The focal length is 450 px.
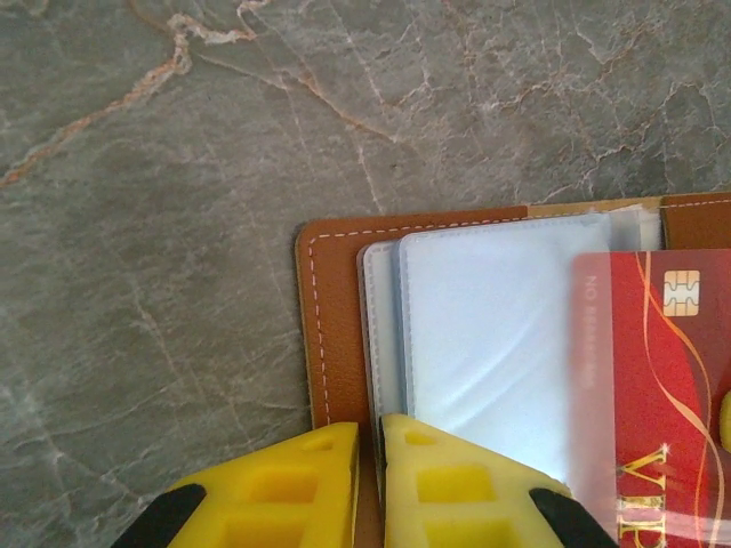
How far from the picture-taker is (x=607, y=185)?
0.125 m

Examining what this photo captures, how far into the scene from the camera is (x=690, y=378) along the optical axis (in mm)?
107

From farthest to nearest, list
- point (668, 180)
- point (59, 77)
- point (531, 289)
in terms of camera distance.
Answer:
point (668, 180)
point (531, 289)
point (59, 77)

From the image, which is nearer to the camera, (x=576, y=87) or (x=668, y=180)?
(x=576, y=87)

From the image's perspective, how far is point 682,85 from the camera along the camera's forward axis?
0.134 m

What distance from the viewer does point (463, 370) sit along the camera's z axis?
0.098 meters

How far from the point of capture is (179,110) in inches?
3.07

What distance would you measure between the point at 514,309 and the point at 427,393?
28 millimetres

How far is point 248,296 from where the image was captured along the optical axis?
0.087m

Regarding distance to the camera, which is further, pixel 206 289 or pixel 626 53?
pixel 626 53

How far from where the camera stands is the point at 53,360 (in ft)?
0.243

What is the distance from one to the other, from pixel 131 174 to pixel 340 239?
0.040m

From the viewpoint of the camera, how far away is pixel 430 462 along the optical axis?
0.231 feet

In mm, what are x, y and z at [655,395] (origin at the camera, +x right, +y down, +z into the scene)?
(72, 29, 109)

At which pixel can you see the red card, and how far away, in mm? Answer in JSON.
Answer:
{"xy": [651, 400], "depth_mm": 109}

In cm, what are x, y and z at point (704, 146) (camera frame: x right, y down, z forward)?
(11.0, -4.1, 14.2)

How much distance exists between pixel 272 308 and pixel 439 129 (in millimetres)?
54

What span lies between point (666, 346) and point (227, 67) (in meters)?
0.115
